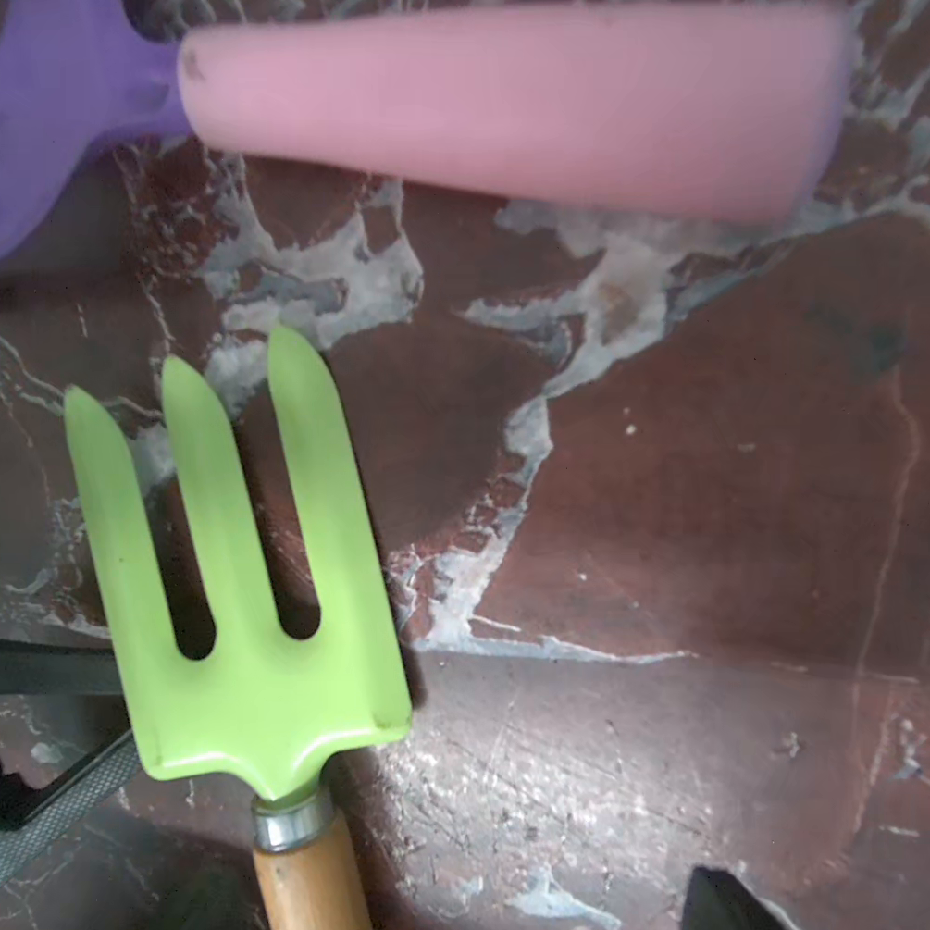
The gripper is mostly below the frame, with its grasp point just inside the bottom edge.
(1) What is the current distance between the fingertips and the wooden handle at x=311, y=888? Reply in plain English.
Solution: Straight-line range from the fingertips to the wooden handle at x=311, y=888: 65 mm.
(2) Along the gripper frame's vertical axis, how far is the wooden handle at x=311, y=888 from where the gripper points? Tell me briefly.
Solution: Move 43 mm down.
